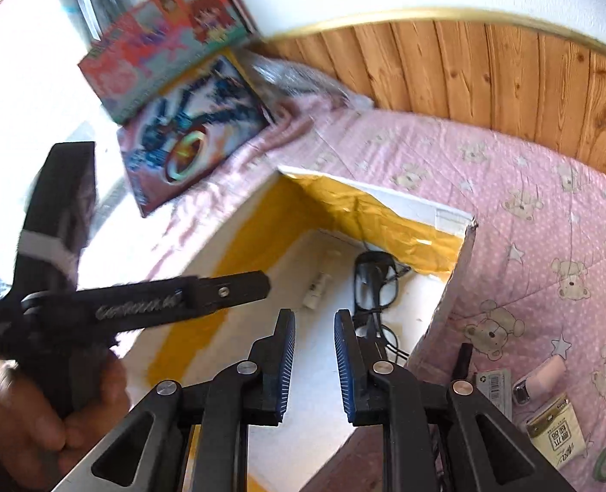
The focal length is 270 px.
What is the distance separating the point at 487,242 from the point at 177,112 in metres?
0.749

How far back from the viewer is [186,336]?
287mm

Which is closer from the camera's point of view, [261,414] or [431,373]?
[261,414]

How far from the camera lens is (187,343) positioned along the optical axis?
29.1 centimetres

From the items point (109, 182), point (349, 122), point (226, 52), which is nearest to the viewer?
point (349, 122)

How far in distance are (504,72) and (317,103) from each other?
436mm

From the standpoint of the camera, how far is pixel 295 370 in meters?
0.273

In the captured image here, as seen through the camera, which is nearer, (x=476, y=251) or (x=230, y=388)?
(x=230, y=388)

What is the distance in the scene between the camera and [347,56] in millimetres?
478

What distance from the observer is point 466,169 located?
34.3cm

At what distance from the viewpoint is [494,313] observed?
0.719ft

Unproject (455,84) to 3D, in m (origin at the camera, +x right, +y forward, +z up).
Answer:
(0.277, 0.360, 0.299)

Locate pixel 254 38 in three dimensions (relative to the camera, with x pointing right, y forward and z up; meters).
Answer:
(-0.149, 0.594, 0.610)

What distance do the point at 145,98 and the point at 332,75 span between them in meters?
0.535

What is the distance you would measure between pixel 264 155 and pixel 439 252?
1.518 feet

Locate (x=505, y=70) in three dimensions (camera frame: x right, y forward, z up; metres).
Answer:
(0.325, 0.263, 0.289)

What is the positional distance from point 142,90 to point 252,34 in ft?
1.167

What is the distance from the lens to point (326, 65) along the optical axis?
1.759 ft

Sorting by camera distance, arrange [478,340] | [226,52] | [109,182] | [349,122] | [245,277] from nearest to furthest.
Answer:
[245,277] → [478,340] → [349,122] → [226,52] → [109,182]

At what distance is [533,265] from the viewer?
0.727 ft

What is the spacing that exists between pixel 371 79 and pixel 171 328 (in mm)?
602

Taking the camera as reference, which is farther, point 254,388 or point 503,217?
point 503,217

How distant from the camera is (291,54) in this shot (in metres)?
0.572
